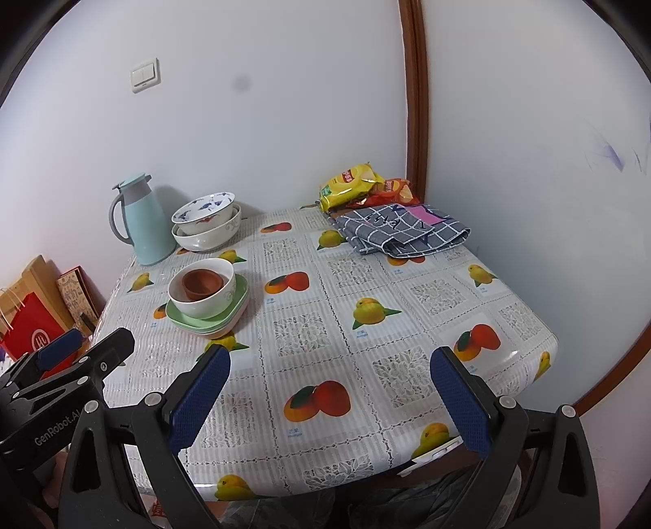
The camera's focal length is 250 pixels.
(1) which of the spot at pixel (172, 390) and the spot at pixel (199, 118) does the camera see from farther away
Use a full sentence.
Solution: Of the spot at pixel (172, 390) and the spot at pixel (199, 118), the more distant from the viewpoint is the spot at pixel (199, 118).
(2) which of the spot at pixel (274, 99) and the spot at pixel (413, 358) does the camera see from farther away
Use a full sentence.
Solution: Of the spot at pixel (274, 99) and the spot at pixel (413, 358), the more distant from the viewpoint is the spot at pixel (274, 99).
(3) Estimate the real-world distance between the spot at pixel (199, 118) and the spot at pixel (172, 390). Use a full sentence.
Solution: The estimated distance from the spot at pixel (172, 390) to the spot at pixel (199, 118) is 72.2 centimeters.
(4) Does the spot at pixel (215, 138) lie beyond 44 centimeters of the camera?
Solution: Yes.
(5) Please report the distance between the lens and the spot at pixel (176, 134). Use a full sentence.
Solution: The distance between the lens and the spot at pixel (176, 134) is 51.8 centimeters.
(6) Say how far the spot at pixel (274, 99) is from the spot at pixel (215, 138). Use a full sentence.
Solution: A string stretched from the spot at pixel (274, 99) to the spot at pixel (215, 138) would measure 19.8 centimeters.
